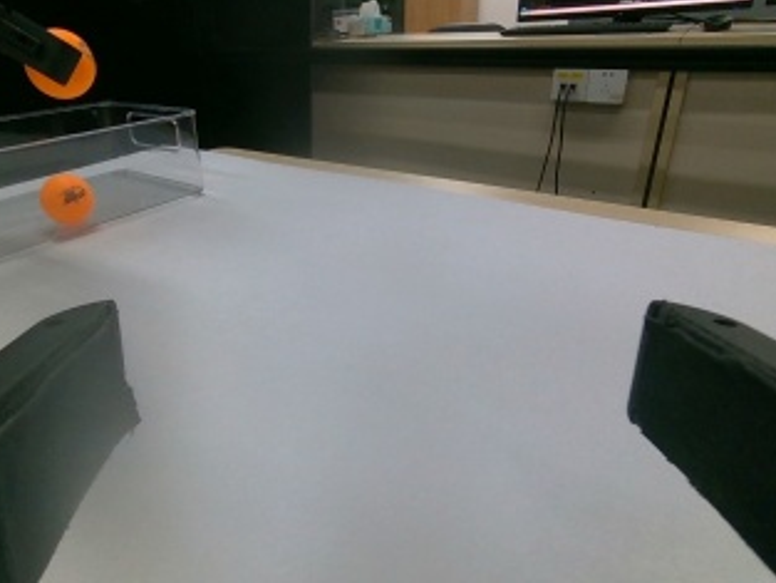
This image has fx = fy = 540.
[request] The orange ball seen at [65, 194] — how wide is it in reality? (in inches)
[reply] 1.5 inches
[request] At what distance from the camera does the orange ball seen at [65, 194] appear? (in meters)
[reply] 0.405 meters
